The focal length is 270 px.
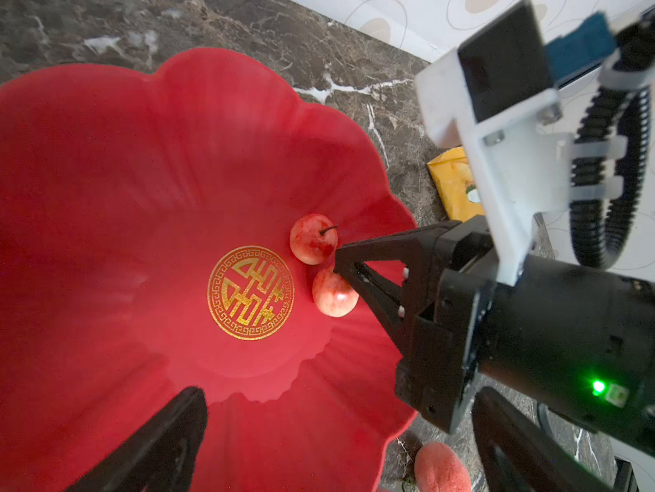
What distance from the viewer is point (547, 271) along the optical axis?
4.29 inches

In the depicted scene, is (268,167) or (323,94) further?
(323,94)

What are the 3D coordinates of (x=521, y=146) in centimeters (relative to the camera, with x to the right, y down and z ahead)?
(7.8, -3.7, 10.7)

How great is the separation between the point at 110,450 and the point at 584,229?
8.32 inches

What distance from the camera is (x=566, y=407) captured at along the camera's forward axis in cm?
9.7

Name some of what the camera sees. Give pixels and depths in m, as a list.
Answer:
- red flower-shaped fruit bowl [77, 192]: 0.131 m

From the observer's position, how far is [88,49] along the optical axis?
0.170 meters

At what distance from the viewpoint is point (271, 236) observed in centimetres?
20.7

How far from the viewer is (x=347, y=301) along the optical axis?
7.76 inches

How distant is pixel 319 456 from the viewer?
160 millimetres

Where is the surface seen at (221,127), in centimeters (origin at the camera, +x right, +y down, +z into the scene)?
(-6.7, -7.1, 17.8)

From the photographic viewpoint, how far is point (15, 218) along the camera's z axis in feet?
0.362

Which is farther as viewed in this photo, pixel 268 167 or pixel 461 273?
pixel 268 167

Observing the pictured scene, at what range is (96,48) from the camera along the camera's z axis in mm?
173

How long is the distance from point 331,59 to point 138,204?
0.769 feet

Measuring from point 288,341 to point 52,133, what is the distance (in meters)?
0.158

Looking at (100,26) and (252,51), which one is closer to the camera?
(100,26)

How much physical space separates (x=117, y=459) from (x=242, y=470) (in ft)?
0.325
